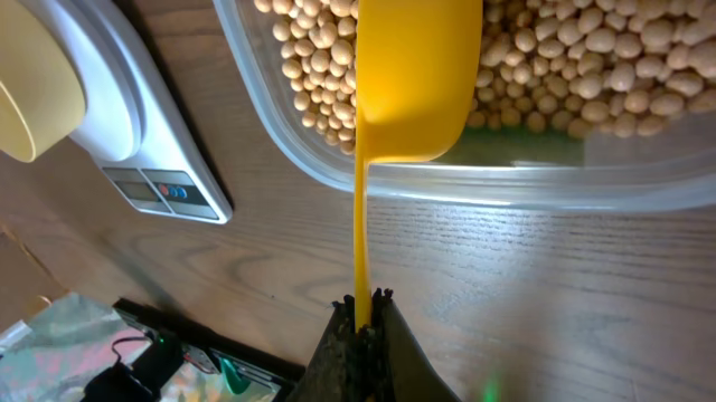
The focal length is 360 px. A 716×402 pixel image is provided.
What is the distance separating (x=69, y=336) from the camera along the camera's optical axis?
3.147ft

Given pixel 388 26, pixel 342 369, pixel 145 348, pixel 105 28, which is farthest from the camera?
pixel 145 348

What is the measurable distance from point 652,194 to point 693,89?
1.20 inches

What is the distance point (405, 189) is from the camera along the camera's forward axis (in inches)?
5.09

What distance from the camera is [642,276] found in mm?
183

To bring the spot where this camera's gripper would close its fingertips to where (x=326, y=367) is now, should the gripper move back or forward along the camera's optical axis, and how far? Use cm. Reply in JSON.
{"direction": "back", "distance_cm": 3.3}

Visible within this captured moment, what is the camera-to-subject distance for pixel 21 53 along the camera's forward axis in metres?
0.219

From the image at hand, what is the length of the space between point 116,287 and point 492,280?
2.339ft

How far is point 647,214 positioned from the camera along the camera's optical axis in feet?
0.544

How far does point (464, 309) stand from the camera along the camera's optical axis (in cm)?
26.1

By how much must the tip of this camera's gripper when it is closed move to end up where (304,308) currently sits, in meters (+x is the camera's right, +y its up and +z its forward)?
(-0.051, -0.078, 0.280)

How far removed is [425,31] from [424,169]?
0.048 meters

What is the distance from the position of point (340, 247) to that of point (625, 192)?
0.213m

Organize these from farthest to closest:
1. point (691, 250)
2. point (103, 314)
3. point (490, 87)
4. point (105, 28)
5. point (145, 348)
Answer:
1. point (103, 314)
2. point (145, 348)
3. point (105, 28)
4. point (691, 250)
5. point (490, 87)

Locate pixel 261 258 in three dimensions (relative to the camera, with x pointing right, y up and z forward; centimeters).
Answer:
(-9.2, -5.8, 35.7)

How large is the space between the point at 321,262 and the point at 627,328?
21.4 centimetres

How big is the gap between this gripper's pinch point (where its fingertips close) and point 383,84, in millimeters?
67

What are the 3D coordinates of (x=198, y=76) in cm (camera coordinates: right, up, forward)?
(-10.9, 8.6, 25.3)

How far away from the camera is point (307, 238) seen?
11.91 inches

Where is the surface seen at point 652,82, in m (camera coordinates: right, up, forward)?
(0.084, 0.033, 0.101)

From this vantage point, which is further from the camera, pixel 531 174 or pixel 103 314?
pixel 103 314

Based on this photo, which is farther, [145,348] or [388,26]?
[145,348]

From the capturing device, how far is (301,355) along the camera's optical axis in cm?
44.8

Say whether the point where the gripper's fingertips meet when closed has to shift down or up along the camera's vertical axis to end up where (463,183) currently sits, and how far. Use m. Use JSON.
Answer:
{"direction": "up", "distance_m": 0.040}

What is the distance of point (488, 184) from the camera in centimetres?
11.7

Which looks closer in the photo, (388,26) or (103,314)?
(388,26)

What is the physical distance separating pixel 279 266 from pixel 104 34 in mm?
226
